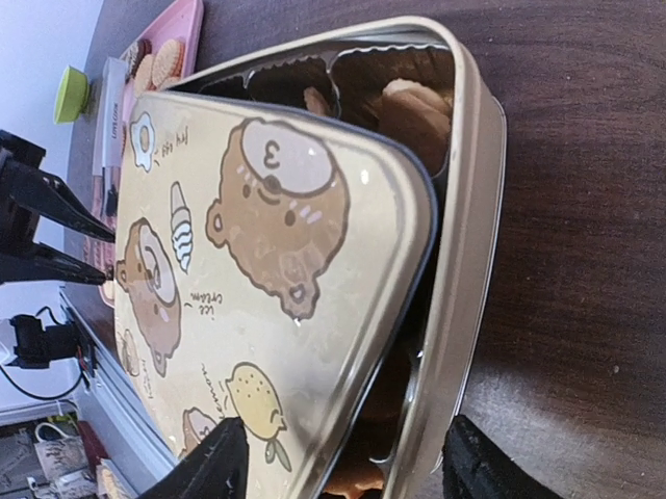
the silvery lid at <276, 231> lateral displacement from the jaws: left by 20 millimeters
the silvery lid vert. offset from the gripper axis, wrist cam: up by 51 millimeters
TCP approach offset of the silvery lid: 32 millimeters
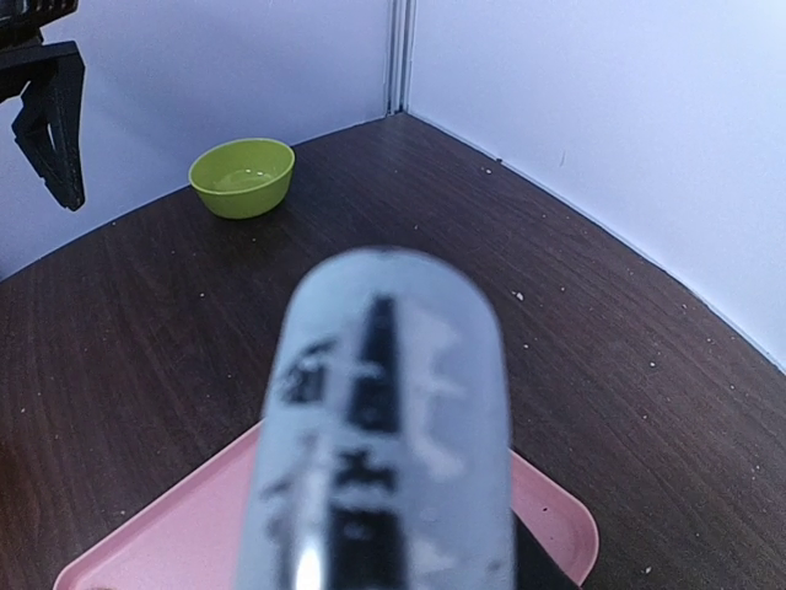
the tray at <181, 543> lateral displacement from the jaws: left by 136 millimeters
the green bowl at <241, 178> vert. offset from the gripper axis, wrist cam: up by 28 millimeters
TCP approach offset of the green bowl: 391 millimeters
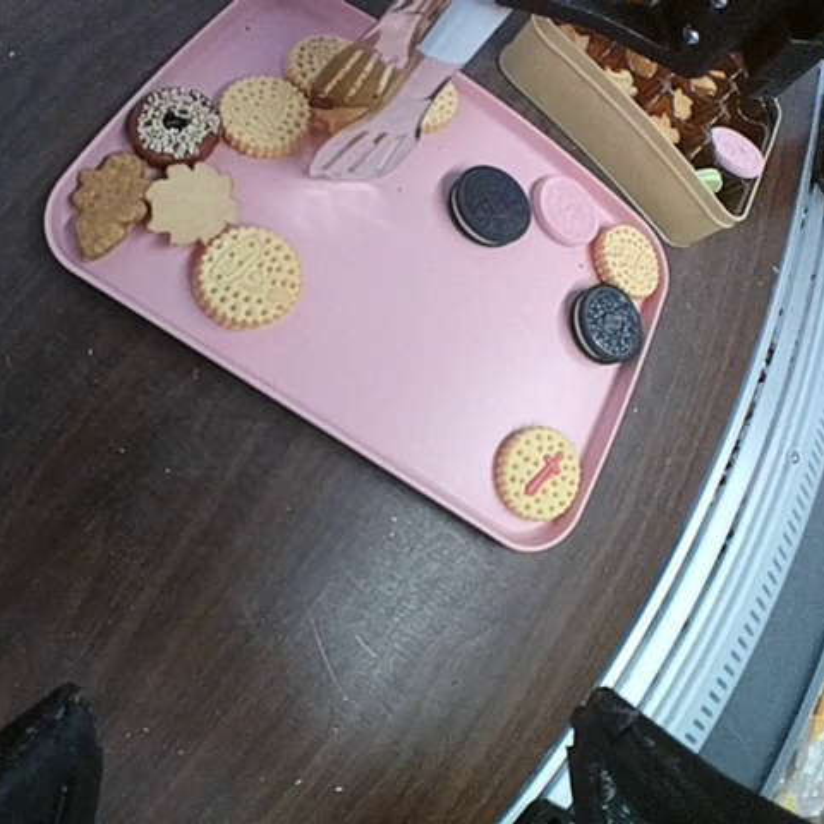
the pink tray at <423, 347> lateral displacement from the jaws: right by 43 millimeters
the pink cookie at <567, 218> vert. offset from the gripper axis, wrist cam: up by 74 millimeters
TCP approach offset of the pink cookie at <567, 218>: 262 millimeters
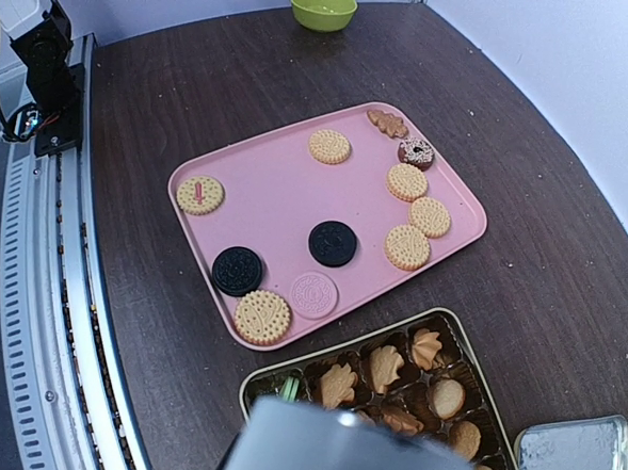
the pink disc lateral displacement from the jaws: right by 17 millimeters
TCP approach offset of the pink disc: 218 millimeters
